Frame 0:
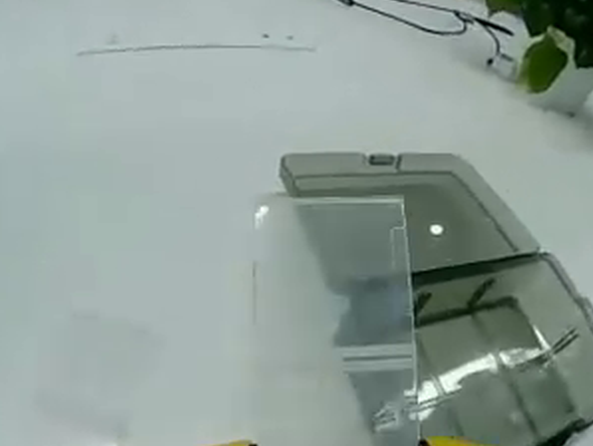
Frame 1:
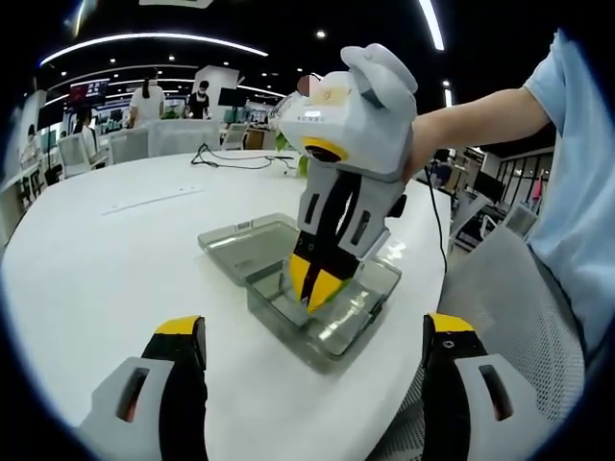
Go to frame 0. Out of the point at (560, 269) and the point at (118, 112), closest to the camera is the point at (560, 269).
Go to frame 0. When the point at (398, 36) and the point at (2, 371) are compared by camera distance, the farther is the point at (398, 36).
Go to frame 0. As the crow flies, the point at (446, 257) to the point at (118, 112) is 29.4 cm.
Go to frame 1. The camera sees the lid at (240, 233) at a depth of 28.9 cm.
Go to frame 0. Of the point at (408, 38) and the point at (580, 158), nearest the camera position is the point at (580, 158).
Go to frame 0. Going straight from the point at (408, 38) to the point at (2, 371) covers 68.9 cm.
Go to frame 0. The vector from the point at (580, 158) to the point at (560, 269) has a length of 35.6 cm.
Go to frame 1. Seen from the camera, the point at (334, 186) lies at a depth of 16.0 cm.
